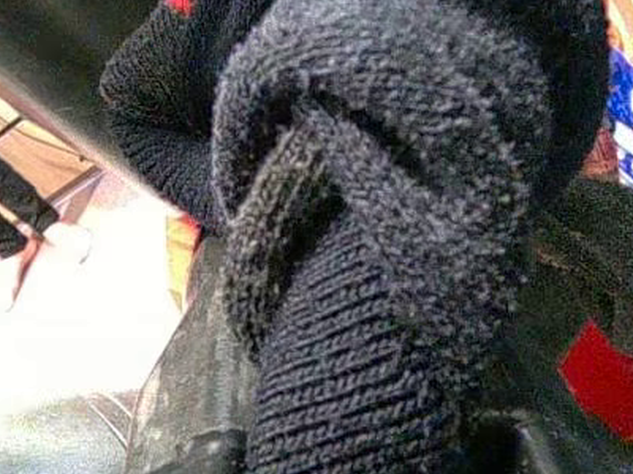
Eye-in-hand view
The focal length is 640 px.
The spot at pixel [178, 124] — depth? 90 mm
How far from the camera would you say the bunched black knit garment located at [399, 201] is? 56 mm
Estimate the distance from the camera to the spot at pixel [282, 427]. 58 mm
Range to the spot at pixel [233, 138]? 62 mm
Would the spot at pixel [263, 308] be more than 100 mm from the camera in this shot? nope
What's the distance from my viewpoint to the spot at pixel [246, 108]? 60 mm
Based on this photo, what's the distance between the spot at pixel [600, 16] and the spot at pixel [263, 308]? 44 mm
